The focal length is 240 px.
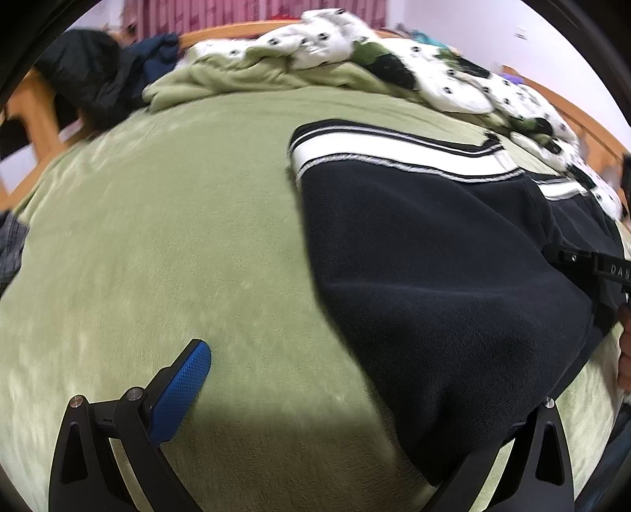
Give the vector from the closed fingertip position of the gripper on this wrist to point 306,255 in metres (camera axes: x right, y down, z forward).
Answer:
(-0.002, -0.045, 0.009)

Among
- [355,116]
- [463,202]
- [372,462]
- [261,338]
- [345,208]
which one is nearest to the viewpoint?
[372,462]

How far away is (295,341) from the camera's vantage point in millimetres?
107

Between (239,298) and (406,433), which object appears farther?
(239,298)

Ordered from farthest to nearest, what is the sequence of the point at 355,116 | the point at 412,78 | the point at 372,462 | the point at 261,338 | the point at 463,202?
the point at 412,78 > the point at 355,116 > the point at 463,202 > the point at 261,338 > the point at 372,462

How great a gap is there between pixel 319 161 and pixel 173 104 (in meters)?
0.615

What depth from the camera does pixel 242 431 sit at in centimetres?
8.0

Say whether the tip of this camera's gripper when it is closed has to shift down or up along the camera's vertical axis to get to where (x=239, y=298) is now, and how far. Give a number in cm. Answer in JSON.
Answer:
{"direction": "up", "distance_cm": 2.2}

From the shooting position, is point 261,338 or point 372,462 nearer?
point 372,462

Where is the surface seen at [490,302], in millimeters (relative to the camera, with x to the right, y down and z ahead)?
(80, 13, 86)

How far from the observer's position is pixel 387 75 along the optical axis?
0.485 m

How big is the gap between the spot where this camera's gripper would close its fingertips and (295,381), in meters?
0.038

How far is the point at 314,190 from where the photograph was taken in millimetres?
146

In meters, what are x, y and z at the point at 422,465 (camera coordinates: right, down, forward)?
(0.045, 0.077, 0.066)

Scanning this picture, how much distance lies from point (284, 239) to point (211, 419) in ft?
0.355

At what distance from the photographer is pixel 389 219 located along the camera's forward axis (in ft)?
0.435

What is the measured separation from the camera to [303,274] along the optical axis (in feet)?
0.430

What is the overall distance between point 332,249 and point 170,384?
0.098 meters

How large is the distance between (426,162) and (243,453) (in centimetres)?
22.7

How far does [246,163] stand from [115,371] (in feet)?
0.679

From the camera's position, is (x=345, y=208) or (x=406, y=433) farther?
(x=345, y=208)

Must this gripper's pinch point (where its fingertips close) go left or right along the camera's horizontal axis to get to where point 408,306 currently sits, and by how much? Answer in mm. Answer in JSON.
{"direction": "right", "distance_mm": 41}

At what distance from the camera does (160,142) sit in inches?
10.92

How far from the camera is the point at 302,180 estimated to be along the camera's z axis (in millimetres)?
156

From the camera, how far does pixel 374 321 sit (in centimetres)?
9.9

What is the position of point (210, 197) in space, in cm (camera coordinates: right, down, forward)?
(-8.2, -6.2, 17.7)
